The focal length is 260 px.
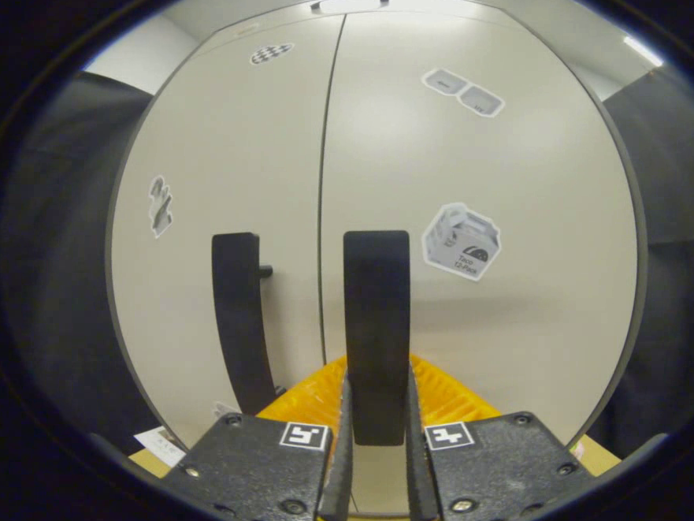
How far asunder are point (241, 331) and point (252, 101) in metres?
0.197

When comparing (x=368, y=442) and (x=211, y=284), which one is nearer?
(x=368, y=442)

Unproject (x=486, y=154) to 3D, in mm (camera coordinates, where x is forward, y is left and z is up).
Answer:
(130, -87, 77)

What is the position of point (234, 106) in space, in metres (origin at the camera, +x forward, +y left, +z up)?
(0.163, 0.103, 0.149)

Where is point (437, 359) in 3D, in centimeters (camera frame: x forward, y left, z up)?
(13.8, -5.5, -7.1)

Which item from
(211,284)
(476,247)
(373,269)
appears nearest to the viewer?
(373,269)

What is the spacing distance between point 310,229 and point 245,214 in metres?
0.050

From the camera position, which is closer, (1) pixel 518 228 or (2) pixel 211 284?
(1) pixel 518 228

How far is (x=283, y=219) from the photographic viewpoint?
155 millimetres

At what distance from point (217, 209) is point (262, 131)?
2.86 inches

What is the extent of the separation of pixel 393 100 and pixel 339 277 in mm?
142

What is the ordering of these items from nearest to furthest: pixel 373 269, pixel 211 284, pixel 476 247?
pixel 373 269
pixel 476 247
pixel 211 284

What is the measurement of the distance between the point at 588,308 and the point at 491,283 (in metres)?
0.090

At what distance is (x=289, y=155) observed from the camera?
0.506ft

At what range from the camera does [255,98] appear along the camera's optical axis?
0.160 m

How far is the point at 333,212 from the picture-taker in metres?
0.149

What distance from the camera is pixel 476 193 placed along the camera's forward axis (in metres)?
0.132

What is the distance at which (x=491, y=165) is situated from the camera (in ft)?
0.425

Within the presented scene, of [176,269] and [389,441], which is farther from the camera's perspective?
[176,269]

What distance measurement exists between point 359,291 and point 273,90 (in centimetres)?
19.4

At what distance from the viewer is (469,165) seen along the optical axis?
0.434ft

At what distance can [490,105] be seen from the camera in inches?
5.00

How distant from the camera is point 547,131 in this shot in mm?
118
